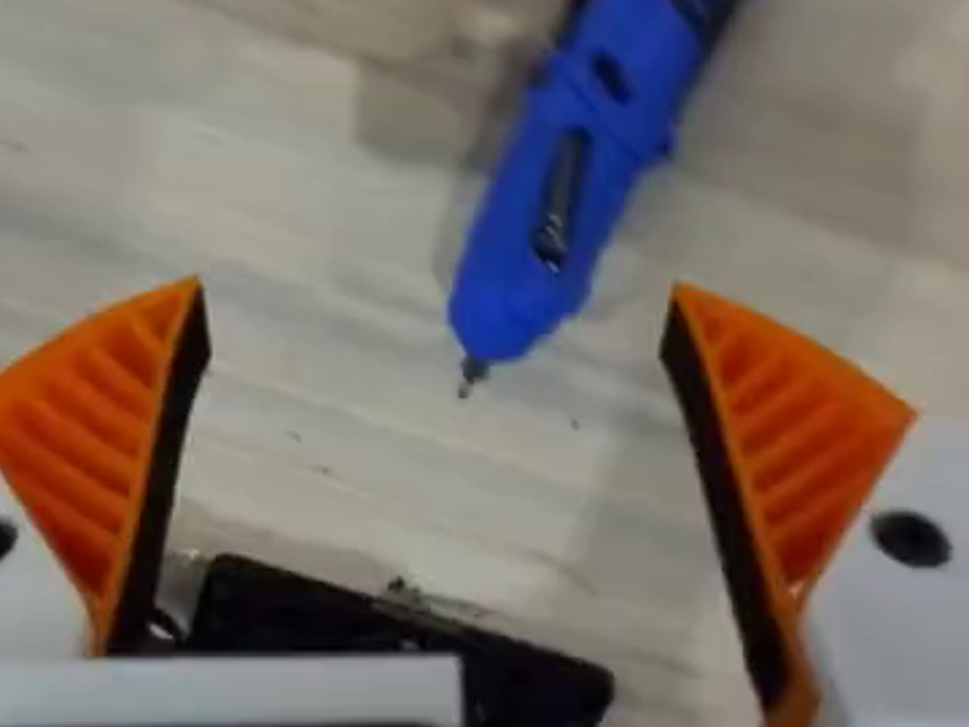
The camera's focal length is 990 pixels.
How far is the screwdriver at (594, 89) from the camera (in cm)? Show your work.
Physical size ≈ 4.8 cm
Edge pixels: (541, 64), (677, 128)
Apparent size = √((677 - 541)² + (128 - 64)²) = 150 px
Depth = focal length · physical size / apparent size = 990 · 4.8 / 150 = 31.7 cm
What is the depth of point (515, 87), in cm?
35.0
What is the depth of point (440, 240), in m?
0.379
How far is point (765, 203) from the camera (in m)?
0.360
